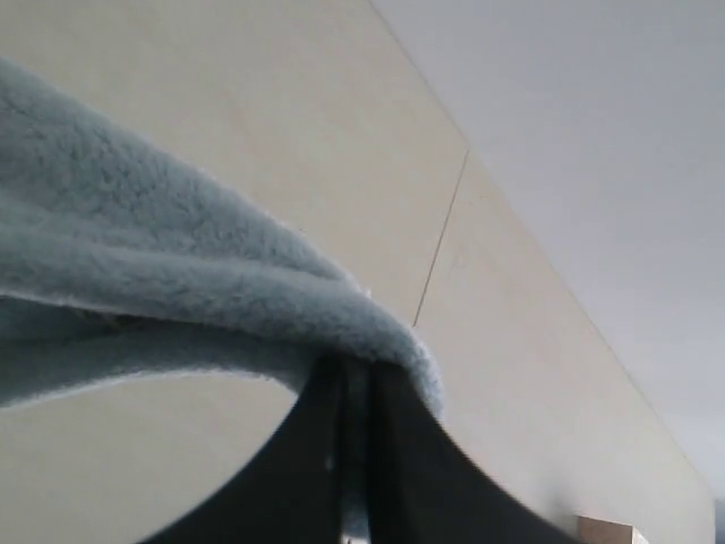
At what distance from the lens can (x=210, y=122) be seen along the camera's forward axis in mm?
449

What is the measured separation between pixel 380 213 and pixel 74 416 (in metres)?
0.35

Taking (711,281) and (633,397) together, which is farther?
(633,397)

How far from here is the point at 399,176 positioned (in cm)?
63.1

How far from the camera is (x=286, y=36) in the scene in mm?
526

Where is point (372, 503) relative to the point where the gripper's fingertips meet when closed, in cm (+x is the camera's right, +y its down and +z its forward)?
(0.3, 1.2, -2.3)

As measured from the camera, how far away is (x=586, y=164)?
0.71 metres

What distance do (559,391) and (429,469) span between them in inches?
33.78

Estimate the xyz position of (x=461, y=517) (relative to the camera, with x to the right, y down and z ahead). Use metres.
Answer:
(0.012, 0.031, 0.064)

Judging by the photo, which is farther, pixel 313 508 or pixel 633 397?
pixel 633 397

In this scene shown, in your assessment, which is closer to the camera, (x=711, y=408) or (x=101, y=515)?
(x=101, y=515)

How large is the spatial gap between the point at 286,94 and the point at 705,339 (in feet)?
2.65

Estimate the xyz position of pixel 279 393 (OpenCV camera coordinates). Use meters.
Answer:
(-0.067, 0.119, 0.462)

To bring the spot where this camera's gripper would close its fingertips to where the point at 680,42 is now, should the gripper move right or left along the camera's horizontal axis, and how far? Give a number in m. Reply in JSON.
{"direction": "right", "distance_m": 0.307}

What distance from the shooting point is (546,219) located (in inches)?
32.14

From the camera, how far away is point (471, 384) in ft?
2.24

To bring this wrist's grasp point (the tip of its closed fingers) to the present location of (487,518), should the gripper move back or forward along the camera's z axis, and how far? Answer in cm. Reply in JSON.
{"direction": "back", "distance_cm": 5.6}

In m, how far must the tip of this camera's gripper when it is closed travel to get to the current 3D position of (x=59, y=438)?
0.29

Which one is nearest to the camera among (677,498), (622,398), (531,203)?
(531,203)

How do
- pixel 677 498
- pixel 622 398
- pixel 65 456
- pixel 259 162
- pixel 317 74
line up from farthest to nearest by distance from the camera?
pixel 677 498
pixel 622 398
pixel 317 74
pixel 259 162
pixel 65 456

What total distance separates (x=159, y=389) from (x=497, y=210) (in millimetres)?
547

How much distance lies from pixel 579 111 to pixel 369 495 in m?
0.64

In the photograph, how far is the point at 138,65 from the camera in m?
0.41

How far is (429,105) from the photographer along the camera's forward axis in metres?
0.70

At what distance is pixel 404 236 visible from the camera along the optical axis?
0.62 m

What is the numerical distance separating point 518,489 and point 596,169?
0.42m

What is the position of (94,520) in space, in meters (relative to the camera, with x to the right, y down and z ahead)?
(-0.164, 0.167, 0.347)
